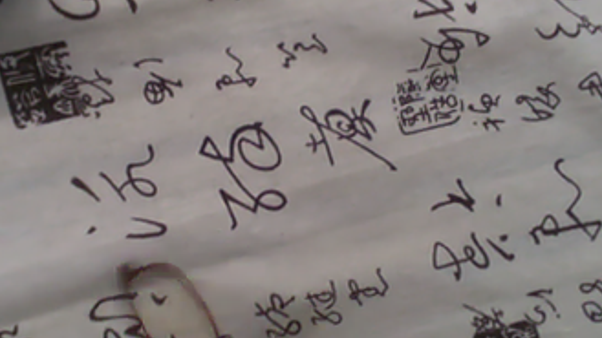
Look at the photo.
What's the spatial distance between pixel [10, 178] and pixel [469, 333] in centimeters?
about 20.3cm
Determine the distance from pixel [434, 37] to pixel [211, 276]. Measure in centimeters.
about 14.0cm
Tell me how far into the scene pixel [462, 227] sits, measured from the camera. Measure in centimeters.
about 36.2cm
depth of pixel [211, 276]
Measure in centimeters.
about 33.9cm
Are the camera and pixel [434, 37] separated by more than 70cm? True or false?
false
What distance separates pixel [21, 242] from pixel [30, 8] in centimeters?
about 9.3cm
